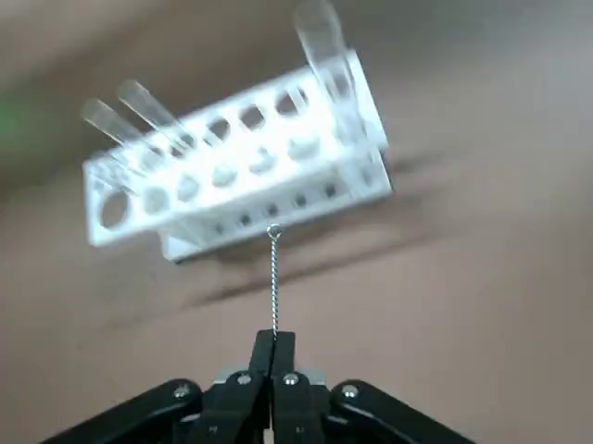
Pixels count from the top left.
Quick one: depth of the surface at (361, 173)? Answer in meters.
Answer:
0.305 m.
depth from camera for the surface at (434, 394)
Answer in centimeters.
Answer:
26.8 cm.
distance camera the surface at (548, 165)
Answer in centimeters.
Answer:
28.5 cm.
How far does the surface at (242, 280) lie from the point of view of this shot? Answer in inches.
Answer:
13.1 in.
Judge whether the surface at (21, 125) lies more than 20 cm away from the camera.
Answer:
Yep.
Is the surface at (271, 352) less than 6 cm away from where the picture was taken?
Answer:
Nope.
